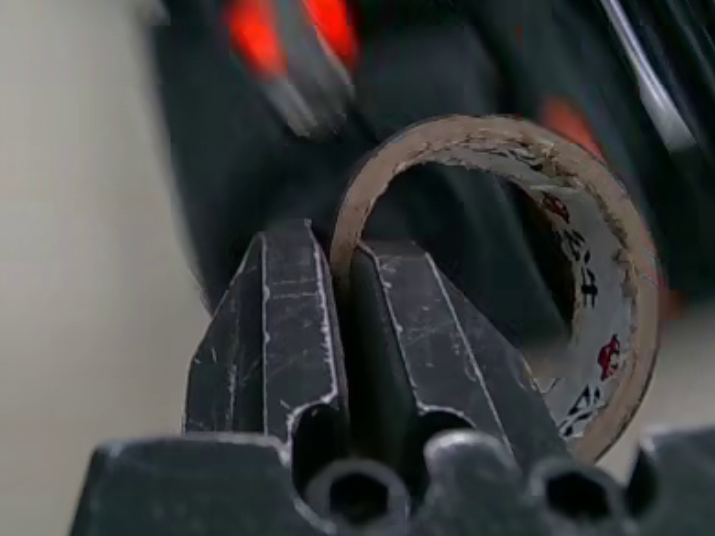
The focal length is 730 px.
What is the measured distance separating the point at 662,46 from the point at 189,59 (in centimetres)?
12.5

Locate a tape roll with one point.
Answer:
(563,259)

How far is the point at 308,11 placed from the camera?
0.198m

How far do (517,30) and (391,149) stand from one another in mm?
107

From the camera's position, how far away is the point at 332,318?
0.076 meters

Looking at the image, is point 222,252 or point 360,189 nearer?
point 360,189

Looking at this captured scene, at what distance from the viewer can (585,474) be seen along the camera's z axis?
6.4 cm

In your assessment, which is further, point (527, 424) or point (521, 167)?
point (521, 167)

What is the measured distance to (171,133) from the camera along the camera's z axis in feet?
0.580

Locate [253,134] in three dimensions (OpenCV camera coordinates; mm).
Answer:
(-26, -34, 181)

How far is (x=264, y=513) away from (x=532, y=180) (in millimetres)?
98

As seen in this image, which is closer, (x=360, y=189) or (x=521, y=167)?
(x=360, y=189)

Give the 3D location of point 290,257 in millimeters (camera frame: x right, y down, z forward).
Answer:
(-8, -1, 87)

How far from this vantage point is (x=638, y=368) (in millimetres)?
112

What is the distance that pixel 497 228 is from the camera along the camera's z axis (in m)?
0.167

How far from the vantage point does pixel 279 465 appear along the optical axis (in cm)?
6.1

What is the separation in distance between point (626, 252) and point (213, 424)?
0.254ft

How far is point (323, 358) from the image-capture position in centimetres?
6.9
